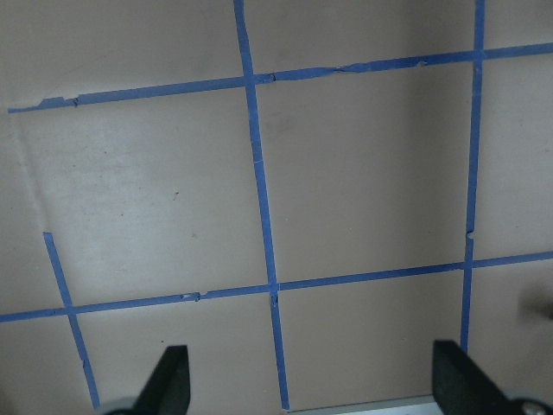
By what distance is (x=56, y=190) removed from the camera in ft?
1.45

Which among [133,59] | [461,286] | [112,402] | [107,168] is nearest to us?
[133,59]

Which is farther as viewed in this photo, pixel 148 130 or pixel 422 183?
pixel 422 183

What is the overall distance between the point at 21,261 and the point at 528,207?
59.4 centimetres

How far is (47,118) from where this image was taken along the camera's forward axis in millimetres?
417

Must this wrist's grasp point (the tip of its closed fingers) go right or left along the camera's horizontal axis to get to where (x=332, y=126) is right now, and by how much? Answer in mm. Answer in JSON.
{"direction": "right", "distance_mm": 46}

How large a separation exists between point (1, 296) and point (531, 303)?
2.149 ft

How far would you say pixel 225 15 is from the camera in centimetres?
39.4

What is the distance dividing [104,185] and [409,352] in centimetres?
42.9

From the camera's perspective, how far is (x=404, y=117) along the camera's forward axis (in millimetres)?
431

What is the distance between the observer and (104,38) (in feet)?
1.30

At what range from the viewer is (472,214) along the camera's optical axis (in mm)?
468

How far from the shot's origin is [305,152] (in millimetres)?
438

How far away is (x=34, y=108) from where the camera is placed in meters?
0.41

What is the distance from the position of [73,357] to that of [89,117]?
30.4 cm

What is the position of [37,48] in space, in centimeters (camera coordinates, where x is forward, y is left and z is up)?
(39.7, 23.9, 15.8)

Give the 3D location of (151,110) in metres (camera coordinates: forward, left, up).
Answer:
(0.419, 0.132, 0.101)

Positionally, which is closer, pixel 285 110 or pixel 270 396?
pixel 285 110

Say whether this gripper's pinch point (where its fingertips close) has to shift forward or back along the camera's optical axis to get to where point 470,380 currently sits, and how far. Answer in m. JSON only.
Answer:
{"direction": "back", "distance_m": 0.043}

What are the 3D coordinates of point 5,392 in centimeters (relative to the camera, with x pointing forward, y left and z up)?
(52.0, 35.7, -24.2)

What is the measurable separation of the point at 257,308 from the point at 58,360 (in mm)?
263

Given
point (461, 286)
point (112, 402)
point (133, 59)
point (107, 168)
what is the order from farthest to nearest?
point (112, 402) → point (461, 286) → point (107, 168) → point (133, 59)

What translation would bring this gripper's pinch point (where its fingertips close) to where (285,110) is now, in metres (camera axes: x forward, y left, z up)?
(0.264, 0.004, 0.160)

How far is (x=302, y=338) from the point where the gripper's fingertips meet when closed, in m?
0.37

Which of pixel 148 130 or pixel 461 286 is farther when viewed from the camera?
pixel 461 286

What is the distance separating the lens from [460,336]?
1.706 ft

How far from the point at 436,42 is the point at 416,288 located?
28.1 centimetres
